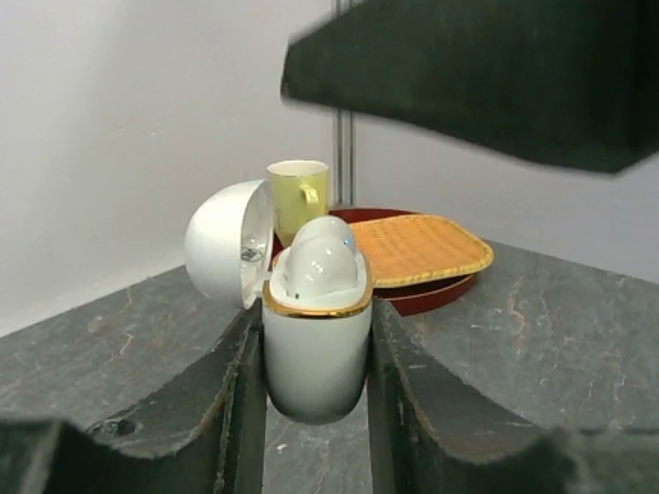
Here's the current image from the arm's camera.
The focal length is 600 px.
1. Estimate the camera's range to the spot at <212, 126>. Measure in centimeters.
Around 83.0 cm.
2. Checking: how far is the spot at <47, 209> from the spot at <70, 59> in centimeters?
Around 17.1 cm.
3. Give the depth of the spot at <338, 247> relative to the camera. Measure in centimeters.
Around 11.9 cm.
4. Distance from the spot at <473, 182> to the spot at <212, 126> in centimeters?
Around 39.2 cm.
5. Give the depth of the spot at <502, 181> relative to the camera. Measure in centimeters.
Around 86.4 cm.
